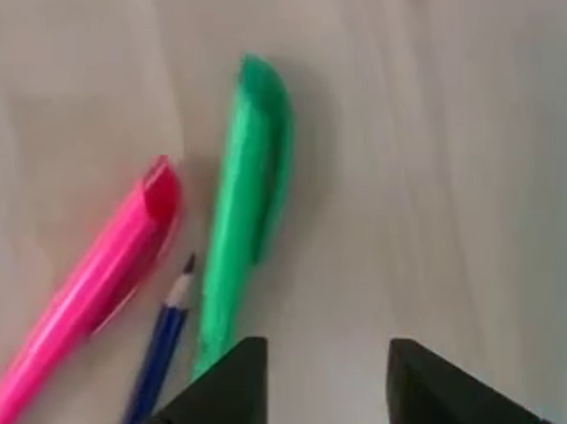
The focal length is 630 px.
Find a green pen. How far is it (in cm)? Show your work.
Location: (258, 157)
Edge pixels: (215, 215), (276, 225)
Size in pixels = sqrt((276 - 215)**2 + (225 - 215)**2) = 62 px
Physical size ~ 1.7 cm
Distance = focal length * physical size / size in pixels = 630 * 1.7 / 62 = 17.3 cm
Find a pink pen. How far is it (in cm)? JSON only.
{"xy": [124, 254], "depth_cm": 16.4}
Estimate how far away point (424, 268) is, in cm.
17.6
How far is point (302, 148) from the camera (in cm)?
16.8
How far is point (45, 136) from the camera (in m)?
0.166
